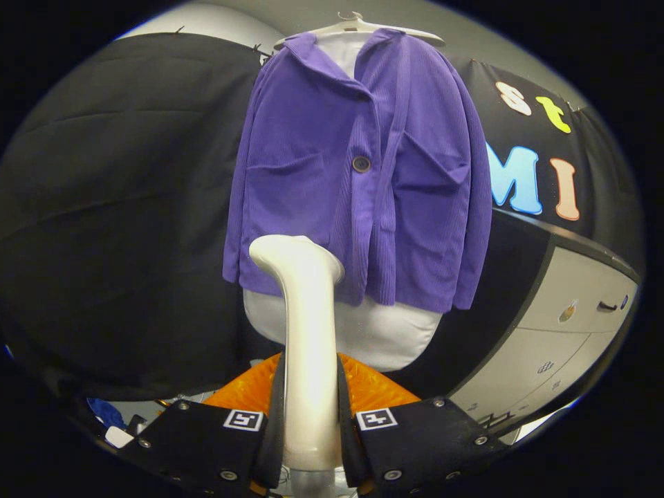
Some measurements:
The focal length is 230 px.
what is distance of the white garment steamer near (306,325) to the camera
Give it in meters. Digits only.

0.122

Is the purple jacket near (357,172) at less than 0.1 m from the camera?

no

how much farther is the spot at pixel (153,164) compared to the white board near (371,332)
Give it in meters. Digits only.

0.253

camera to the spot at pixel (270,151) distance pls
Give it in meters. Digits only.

0.305

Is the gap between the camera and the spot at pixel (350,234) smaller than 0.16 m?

no

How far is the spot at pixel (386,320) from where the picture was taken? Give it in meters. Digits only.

0.271

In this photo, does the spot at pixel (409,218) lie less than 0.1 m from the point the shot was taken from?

no

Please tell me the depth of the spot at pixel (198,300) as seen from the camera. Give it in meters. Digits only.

0.810

